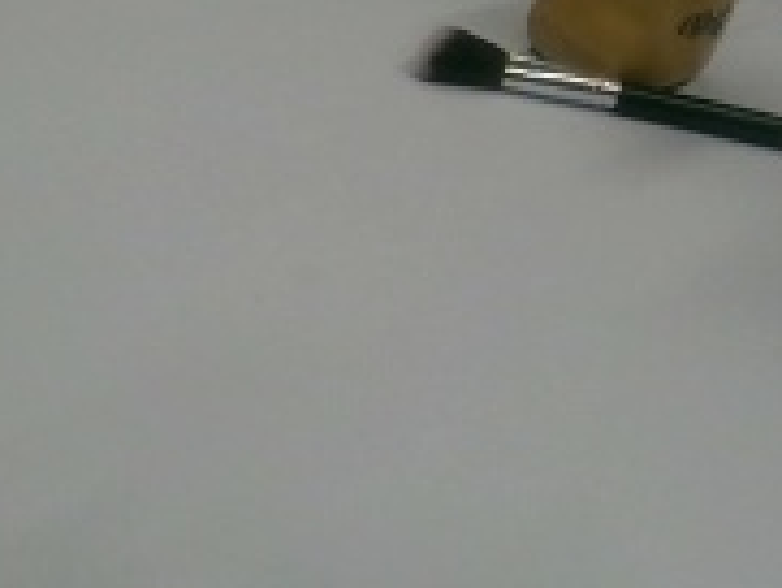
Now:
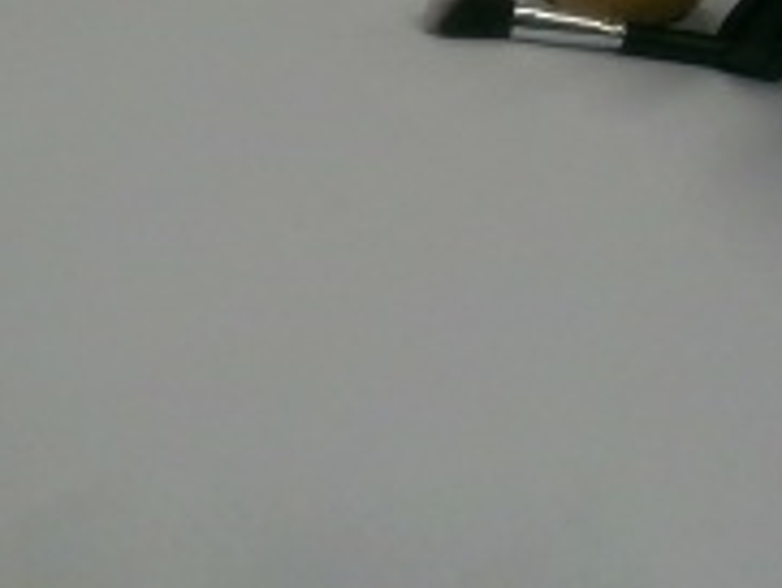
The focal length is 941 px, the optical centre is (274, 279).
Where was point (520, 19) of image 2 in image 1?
[512, 71]
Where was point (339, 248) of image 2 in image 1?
[306, 318]
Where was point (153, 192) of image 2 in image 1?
[115, 249]
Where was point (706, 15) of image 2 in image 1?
[709, 81]
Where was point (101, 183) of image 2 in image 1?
[62, 238]
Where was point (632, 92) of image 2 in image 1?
[631, 148]
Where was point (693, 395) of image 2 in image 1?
[673, 496]
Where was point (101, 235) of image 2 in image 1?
[55, 294]
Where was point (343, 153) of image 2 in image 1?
[320, 214]
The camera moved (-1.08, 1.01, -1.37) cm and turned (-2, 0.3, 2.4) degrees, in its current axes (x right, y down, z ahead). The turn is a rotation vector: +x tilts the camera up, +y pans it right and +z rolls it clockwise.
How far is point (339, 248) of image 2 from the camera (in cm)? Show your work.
Same point in image 1: (306, 318)
Lens distortion: small
Without the rotation = (306, 318) rotated by (2, -0.3, -2.4) degrees = (302, 284)
Parallax in x = 302 − 339 = -37 px
Pixels from centre = 302 − 274 = 28 px
Depth = (focal length × move right − pixels from centre × move ahead) / parallax = (941 × (-1.08) − 28 × (-1.37)) / (-37) = (-1016.28 − (-38.36)) / (-37) = -977.92 / (-37) = 26.4 cm
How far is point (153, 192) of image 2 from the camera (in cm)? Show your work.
Same point in image 1: (115, 249)
Lens distortion: small
Without the rotation = (115, 249) rotated by (2, -0.3, -2.4) degrees = (108, 223)
Parallax in x = 108 − 153 = -45 px
Pixels from centre = 108 − 274 = -166 px
Depth = (focal length × move right − pixels from centre × move ahead) / parallax = (941 × (-1.08) − (-166) × (-1.37)) / (-45) = (-1016.28 − 227.42) / (-45) = -1243.7 / (-45) = 27.6 cm
